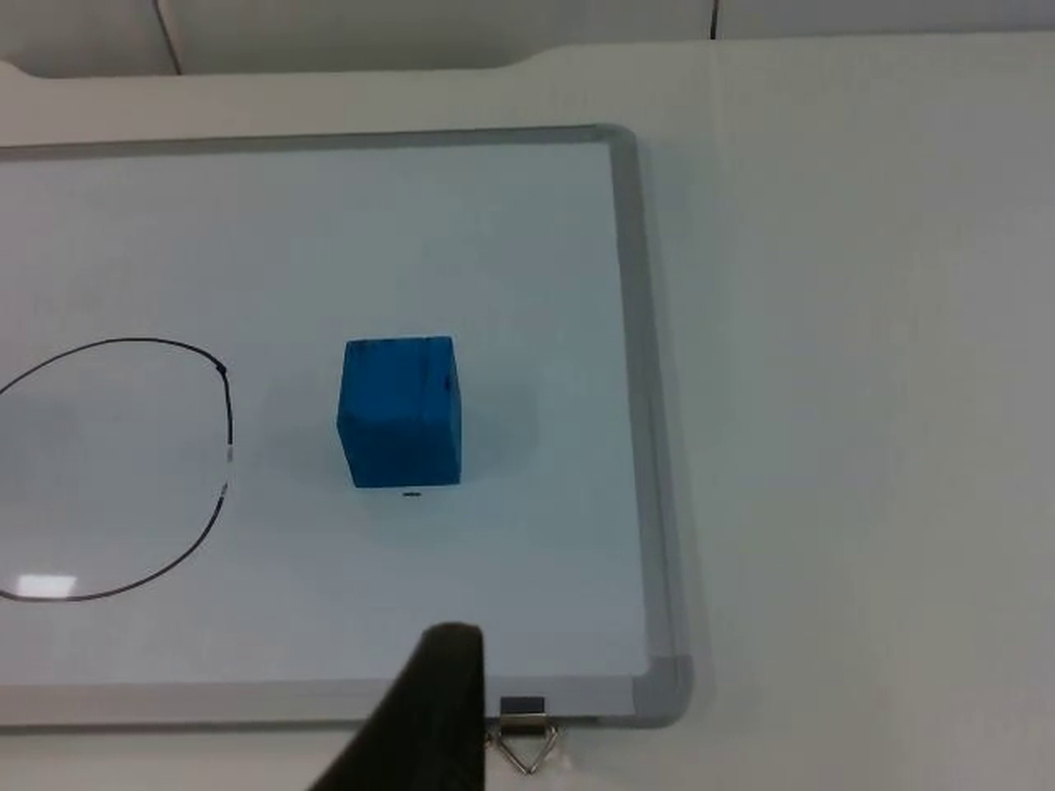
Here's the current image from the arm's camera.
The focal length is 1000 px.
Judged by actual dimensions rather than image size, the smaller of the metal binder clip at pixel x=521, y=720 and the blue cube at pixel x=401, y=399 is the metal binder clip.
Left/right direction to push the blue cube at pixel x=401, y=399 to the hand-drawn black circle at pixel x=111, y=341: left.
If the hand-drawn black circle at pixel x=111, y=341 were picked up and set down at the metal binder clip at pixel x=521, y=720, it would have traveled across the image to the right.
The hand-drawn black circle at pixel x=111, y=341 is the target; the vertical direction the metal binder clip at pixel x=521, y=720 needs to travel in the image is up.
